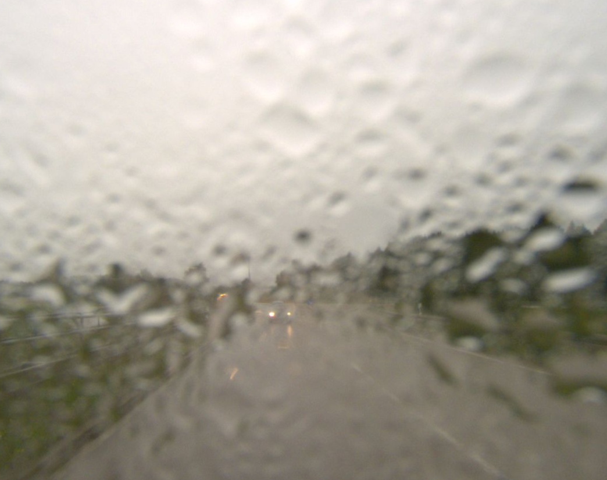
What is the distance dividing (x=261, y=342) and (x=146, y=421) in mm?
13856

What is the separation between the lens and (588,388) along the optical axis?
974 cm

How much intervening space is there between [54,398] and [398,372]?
24.4 feet

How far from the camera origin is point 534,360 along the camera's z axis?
1316 cm

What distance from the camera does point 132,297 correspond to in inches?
2698

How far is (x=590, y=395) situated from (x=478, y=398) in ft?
5.95

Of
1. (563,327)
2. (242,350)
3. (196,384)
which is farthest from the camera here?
(563,327)

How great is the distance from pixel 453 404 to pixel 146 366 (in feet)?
22.9

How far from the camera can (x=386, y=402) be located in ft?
27.7

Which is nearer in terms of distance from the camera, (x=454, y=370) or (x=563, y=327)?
(x=454, y=370)

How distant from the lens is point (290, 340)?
21674mm

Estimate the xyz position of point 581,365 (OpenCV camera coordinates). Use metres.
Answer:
(5.79, 2.67, 11.50)

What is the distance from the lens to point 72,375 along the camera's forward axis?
24.2 ft

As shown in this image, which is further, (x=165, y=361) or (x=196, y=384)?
(x=165, y=361)

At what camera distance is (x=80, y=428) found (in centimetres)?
613

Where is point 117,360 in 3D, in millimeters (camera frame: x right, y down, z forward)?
(-3546, 2243, 9500)

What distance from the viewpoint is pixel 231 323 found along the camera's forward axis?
111 ft

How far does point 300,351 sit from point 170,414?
32.8ft

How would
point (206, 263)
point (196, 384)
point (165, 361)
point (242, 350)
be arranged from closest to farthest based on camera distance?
point (196, 384)
point (165, 361)
point (242, 350)
point (206, 263)

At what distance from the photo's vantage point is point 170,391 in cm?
975

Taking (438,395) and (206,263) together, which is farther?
(206,263)

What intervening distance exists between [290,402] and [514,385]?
4.46 m

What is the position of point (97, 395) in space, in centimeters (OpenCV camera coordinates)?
(-321, 239, 770)
